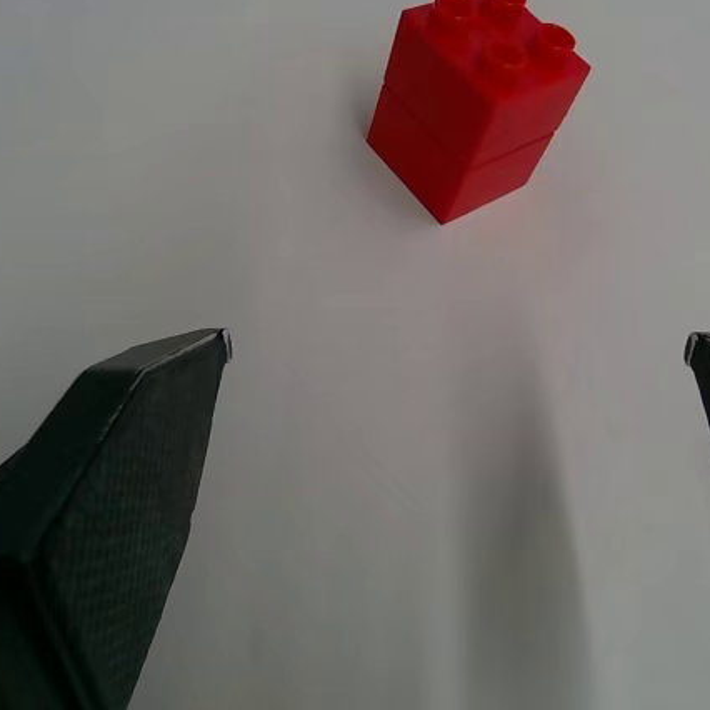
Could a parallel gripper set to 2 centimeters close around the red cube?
No.
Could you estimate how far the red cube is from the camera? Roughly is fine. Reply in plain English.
The camera is 14 centimeters from the red cube.
